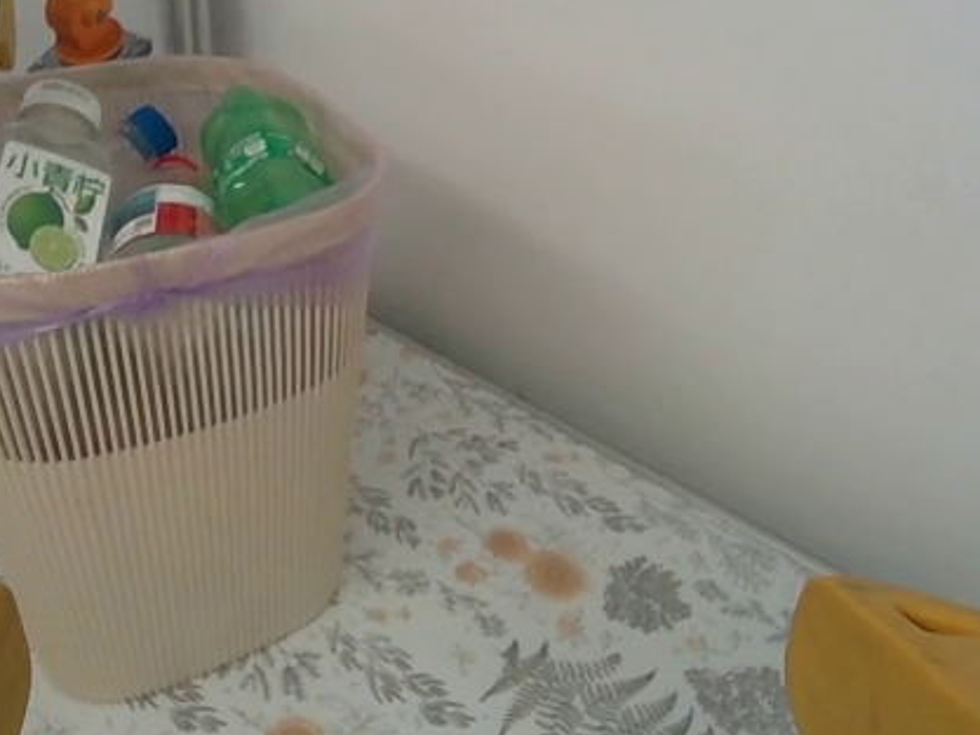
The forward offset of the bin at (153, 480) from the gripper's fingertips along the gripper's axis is 28.8 cm.
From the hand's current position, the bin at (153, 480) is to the left.
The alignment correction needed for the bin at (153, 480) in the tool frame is 11.9 cm left and 20.6 cm down.
